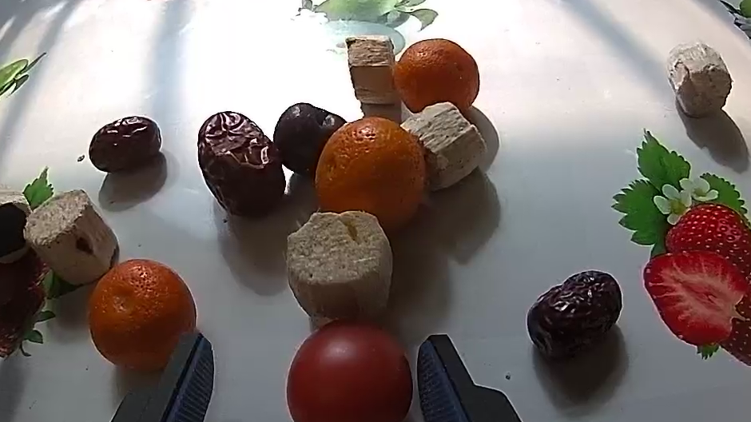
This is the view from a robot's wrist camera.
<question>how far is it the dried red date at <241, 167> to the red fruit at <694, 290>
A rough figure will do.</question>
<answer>15 centimetres</answer>
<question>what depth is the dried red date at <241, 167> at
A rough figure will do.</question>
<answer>15 centimetres</answer>
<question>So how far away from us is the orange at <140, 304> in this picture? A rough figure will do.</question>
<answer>12 centimetres</answer>
